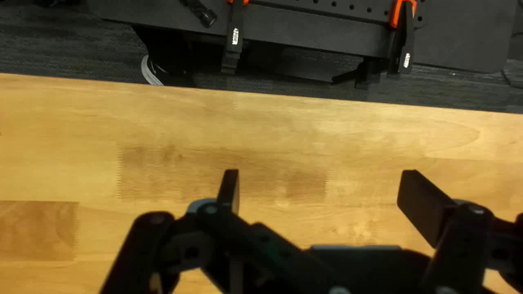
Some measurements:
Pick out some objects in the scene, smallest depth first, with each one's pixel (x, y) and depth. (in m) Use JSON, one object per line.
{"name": "black orange clamp", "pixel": [233, 48], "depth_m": 0.410}
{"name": "black orange clamp", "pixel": [399, 60], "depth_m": 0.419}
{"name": "black metal board", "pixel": [474, 35], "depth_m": 0.456}

